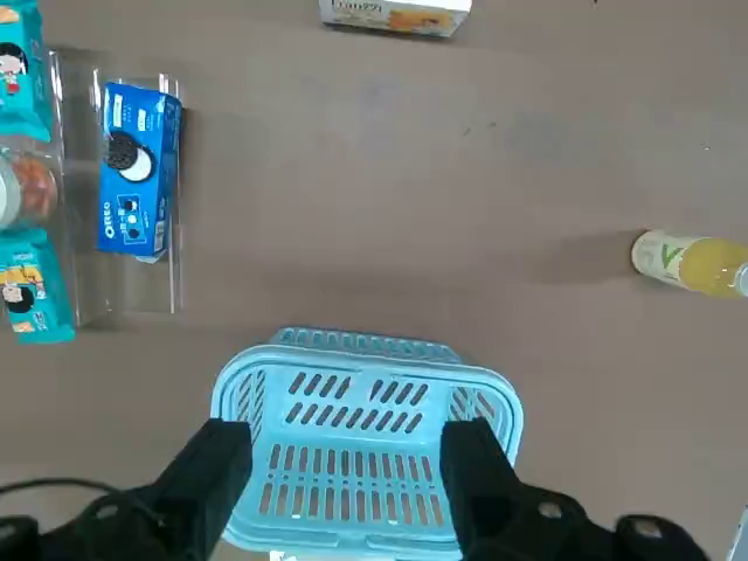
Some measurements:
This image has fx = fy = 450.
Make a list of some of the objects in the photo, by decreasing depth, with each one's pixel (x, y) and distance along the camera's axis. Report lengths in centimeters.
- clear plastic tray: [99, 284], 58.4 cm
- yellow juice bottle: [711, 267], 48.8 cm
- blue Oreo box: [140, 126], 46.7 cm
- teal snack bag: [35, 299], 45.7 cm
- clear plastic jar: [28, 188], 41.7 cm

